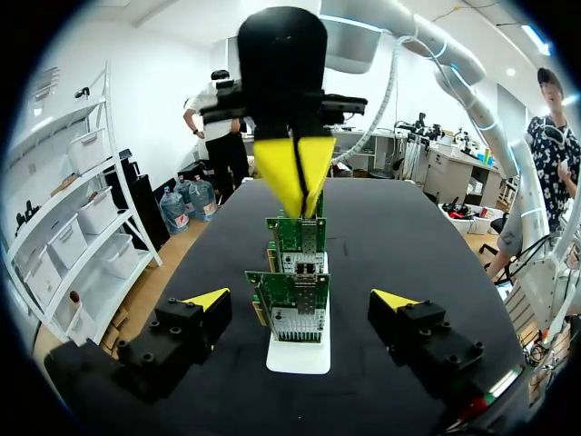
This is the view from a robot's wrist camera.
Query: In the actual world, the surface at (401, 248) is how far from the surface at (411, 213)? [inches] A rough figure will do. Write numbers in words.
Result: seven inches
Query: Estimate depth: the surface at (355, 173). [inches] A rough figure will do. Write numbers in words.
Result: one hundred twelve inches
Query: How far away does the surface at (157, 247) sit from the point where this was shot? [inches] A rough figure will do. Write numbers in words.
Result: fifty-eight inches
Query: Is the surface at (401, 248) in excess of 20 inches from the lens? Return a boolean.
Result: false
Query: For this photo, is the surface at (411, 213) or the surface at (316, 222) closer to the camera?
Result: the surface at (316, 222)
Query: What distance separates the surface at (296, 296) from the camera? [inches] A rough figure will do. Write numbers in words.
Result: five inches
